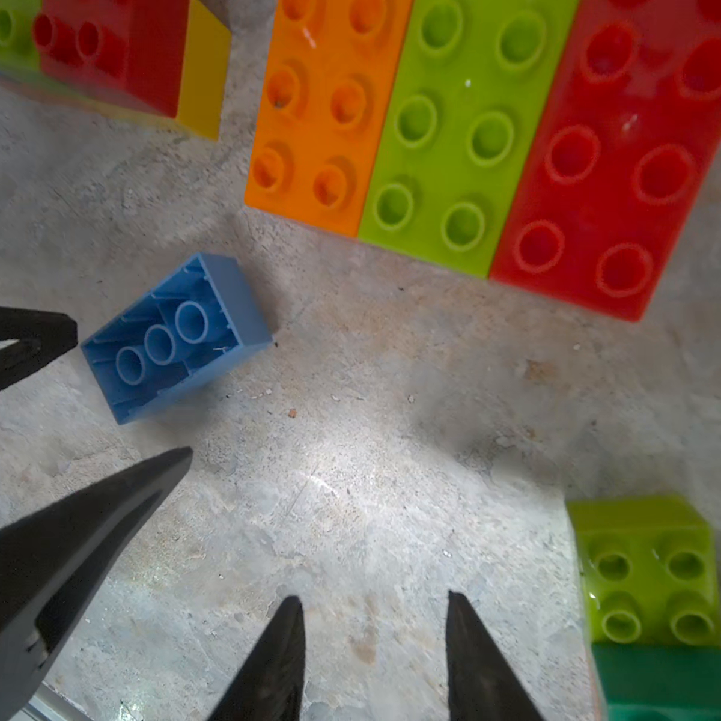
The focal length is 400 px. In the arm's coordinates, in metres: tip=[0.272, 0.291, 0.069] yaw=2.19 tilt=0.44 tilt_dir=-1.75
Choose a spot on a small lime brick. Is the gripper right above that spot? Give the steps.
Small lime brick: at (646, 575)
Going straight down, the gripper lands at: (419, 506)
Offset right in the picture ~ 0.066 m
Offset up in the picture ~ 0.000 m
Picture right, in the arm's axes = (cos(yaw), sin(yaw)) = (cos(2.19), sin(2.19)) = (-0.580, 0.814)
Picture up, in the arm's axes = (-sin(yaw), cos(yaw)) = (-0.814, -0.580)
Move = offset right * picture right + offset up * picture up = 0.066 * (-0.580, 0.814) + 0.000 * (-0.814, -0.580) = (-0.038, 0.054) m
Target = tip + move = (0.272, 0.291) + (-0.038, 0.054) = (0.234, 0.345) m
Distance to move = sqrt((-0.038)**2 + 0.054**2) = 0.066 m
Lined up (within 0.02 m)? 0.066 >= 0.02, so no
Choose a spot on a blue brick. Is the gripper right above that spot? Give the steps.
Blue brick: at (178, 337)
Going straight down, the gripper lands at: (419, 506)
Offset right in the picture ~ -0.084 m
Offset up in the picture ~ 0.056 m
Picture right, in the arm's axes = (cos(yaw), sin(yaw)) = (cos(2.19), sin(2.19)) = (-0.580, 0.814)
Picture up, in the arm's axes = (-sin(yaw), cos(yaw)) = (-0.814, -0.580)
Move = offset right * picture right + offset up * picture up = -0.084 * (-0.580, 0.814) + 0.056 * (-0.814, -0.580) = (0.003, -0.101) m
Target = tip + move = (0.272, 0.291) + (0.003, -0.101) = (0.275, 0.190) m
Distance to move = sqrt(0.003**2 + (-0.101)**2) = 0.101 m
Lined up (within 0.02 m)? 0.101 >= 0.02, so no
